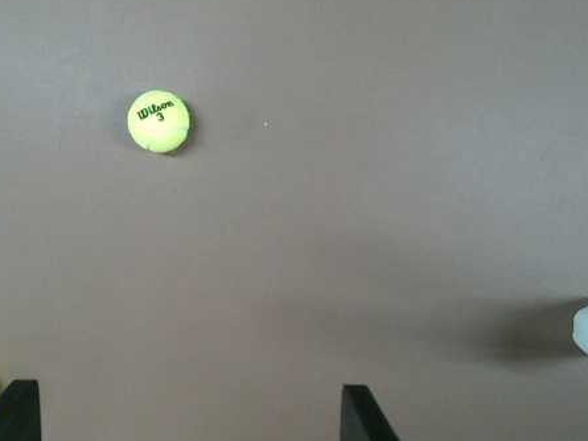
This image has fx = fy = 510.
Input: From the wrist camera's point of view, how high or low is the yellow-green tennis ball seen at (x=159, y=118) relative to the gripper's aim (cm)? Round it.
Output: Aligning the fingers with the yellow-green tennis ball seen at (x=159, y=118), as seen in the wrist camera, takes a vertical move of 14 cm up.
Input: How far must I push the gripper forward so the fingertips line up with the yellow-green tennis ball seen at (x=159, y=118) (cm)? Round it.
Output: The gripper's remaining advance to be level with the yellow-green tennis ball seen at (x=159, y=118) is 40 cm.
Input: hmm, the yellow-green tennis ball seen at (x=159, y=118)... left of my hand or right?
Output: To line up with the yellow-green tennis ball seen at (x=159, y=118), the gripper must shift left.
